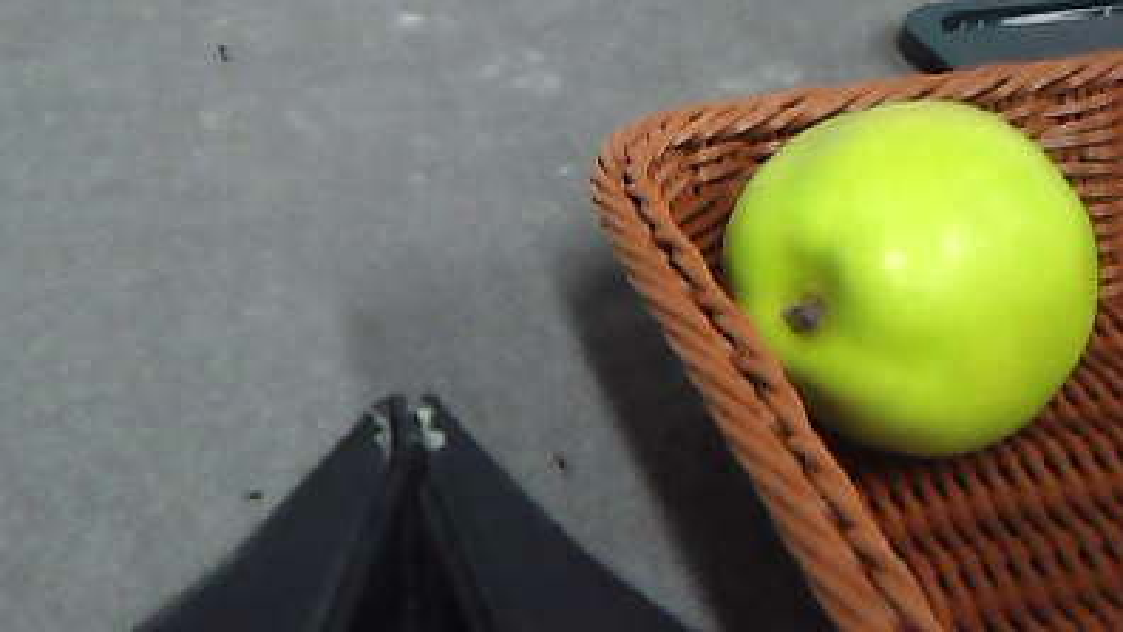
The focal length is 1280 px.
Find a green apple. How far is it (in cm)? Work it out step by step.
Pixel: (917, 273)
Edges: (803, 131), (1041, 412)
Size in the image = √((1041 − 803)² + (412 − 131)²) = 368 px
Physical size ≈ 7.3 cm
Depth = focal length × physical size ÷ size in the image = 1280 × 7.3 ÷ 368 = 25.4 cm
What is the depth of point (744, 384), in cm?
23.2
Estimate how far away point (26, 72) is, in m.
0.511
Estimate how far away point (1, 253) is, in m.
0.399
